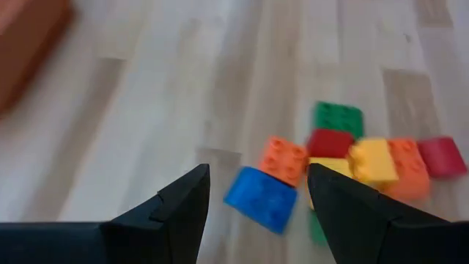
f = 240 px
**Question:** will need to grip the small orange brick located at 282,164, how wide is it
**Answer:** Around 0.034 metres across.

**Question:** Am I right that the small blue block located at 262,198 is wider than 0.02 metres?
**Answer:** yes

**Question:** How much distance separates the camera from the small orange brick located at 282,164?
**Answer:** 0.185 metres or so.

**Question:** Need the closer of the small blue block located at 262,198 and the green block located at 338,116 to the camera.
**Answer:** That's the small blue block.

